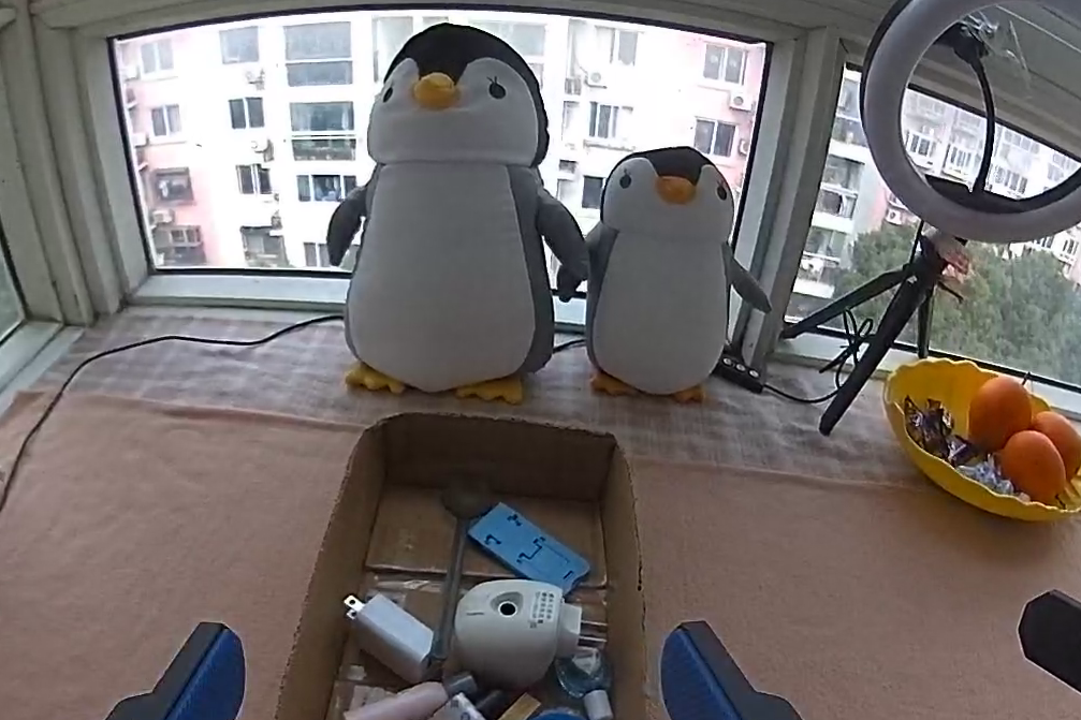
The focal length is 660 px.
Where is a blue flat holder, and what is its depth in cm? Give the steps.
Position in the image: (529, 545)
Edges: (479, 516), (577, 586)
Span in the image = sqrt((577 - 479)^2 + (586 - 516)^2) = 120 px
Physical span: about 7.8 cm
Distance = focal length * physical span / span in the image = 660 * 7.8 / 120 = 42.9 cm
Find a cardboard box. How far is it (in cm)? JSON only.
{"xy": [310, 631], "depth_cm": 32.2}
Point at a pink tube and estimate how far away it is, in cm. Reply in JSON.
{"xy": [391, 711], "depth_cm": 31.8}
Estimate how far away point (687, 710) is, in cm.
10.3
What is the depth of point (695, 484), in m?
0.481
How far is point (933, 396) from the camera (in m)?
0.540
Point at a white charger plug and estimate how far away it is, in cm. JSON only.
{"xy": [390, 631], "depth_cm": 33.8}
